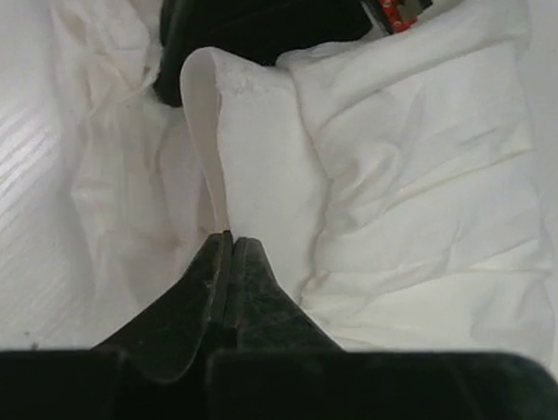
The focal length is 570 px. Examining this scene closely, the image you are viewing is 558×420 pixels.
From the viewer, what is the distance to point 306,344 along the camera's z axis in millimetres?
79

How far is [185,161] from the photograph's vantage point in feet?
0.717

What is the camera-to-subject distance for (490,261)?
216 millimetres

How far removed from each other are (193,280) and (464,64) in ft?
0.434

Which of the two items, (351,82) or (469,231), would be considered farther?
(469,231)

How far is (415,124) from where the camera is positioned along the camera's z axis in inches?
7.43

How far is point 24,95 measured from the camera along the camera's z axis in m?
0.203

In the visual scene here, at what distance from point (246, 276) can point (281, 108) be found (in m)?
0.080

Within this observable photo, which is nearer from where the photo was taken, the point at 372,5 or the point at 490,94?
the point at 372,5

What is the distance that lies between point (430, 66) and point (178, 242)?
0.113 m

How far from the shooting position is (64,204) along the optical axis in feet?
0.703

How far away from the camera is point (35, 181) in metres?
0.209

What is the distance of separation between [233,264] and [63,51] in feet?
0.422

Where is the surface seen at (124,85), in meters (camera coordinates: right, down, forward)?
(-0.058, -0.047, 0.209)

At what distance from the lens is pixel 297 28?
0.603 ft

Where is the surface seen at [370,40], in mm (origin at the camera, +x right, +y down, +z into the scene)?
(30, -56, 188)

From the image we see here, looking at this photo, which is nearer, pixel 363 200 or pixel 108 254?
pixel 363 200

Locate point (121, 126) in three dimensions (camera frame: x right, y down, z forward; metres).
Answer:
(-0.060, -0.032, 0.213)

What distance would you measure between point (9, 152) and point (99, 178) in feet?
0.111

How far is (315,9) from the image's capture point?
0.178m

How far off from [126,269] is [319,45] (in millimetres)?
111
